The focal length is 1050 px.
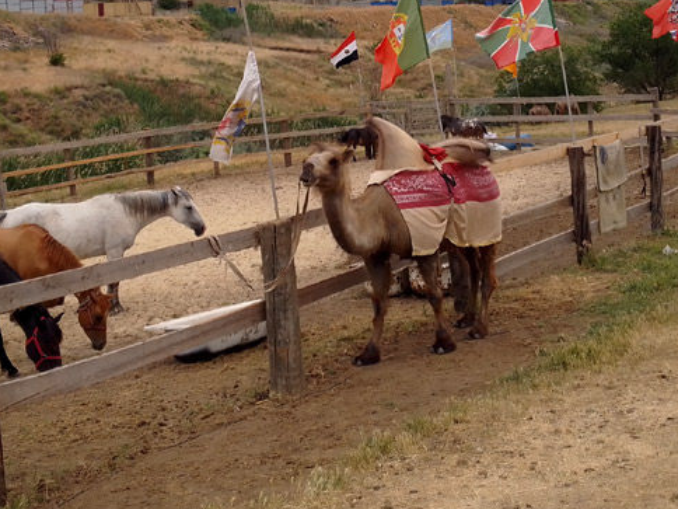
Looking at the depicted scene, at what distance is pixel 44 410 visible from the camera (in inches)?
303

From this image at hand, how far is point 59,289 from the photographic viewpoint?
18.6 feet

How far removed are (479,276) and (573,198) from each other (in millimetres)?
2216

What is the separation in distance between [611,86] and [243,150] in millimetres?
21340

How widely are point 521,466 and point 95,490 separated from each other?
2.28 metres

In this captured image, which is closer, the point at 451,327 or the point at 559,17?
the point at 451,327

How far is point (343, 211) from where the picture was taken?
7180 millimetres

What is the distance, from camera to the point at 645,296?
8.95 metres

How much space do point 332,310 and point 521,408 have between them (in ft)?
13.2

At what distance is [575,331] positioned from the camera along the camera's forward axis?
8.20 m

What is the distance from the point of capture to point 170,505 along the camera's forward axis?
210 inches

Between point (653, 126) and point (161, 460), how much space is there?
7451mm

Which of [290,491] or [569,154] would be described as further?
[569,154]

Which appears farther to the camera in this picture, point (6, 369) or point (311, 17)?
point (311, 17)

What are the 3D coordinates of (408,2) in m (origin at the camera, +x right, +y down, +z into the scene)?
(0.63, -2.29, 9.43)

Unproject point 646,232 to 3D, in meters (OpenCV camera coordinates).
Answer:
(3.50, -0.26, 12.02)

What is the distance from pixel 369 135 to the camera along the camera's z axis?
7565 mm

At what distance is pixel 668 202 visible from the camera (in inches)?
544

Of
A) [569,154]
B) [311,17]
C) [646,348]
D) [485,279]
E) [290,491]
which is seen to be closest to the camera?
[290,491]

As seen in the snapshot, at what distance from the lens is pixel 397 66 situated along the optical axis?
31.4ft

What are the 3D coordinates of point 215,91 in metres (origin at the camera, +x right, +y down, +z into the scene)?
(-5.23, -6.85, 43.94)

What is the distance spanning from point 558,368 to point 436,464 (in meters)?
1.89

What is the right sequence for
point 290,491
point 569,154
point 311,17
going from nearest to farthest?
point 290,491
point 569,154
point 311,17
